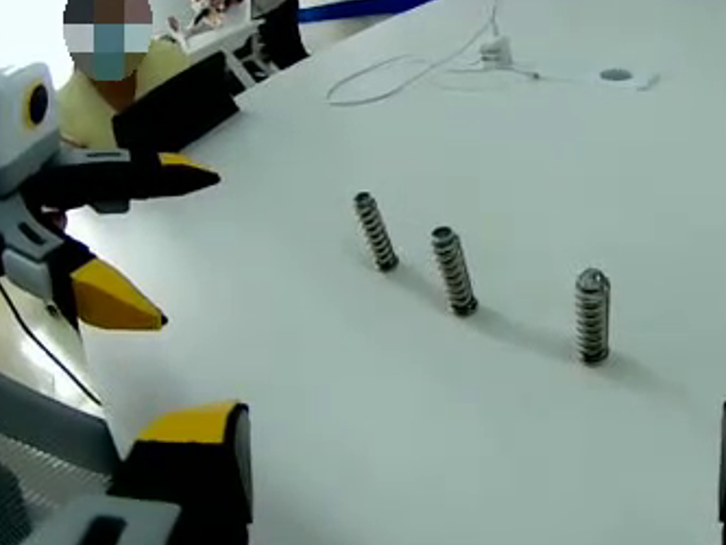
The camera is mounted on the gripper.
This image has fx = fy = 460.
<question>Depth reading at the point at x=535, y=164?</question>
<answer>13.9 inches</answer>
<question>hey which is further back, the point at x=251, y=295 or the point at x=463, y=49</question>
<answer>The point at x=463, y=49</answer>
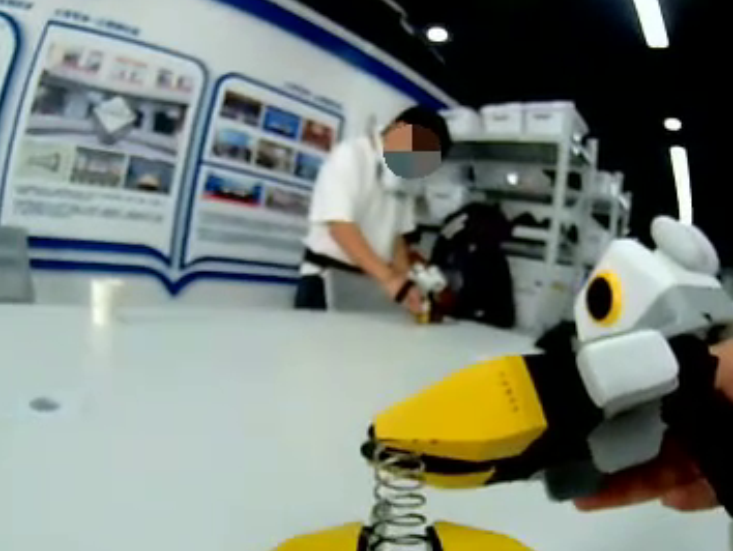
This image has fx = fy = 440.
<question>Depth reading at the point at x=361, y=228?</question>
<answer>63.3 inches</answer>
<question>hey which is further back, the person @ x=367, y=214 or the point at x=69, y=402</question>
<answer>The person @ x=367, y=214</answer>
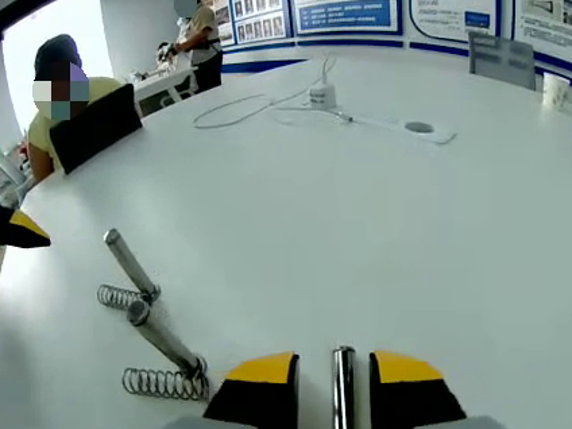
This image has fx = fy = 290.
<question>Depth reading at the upright grey metal pin @ x=340, y=402?</question>
<answer>4.1 inches</answer>
<question>hey which is further back, the point at x=294, y=250 or the point at x=161, y=232</question>
<answer>The point at x=161, y=232</answer>
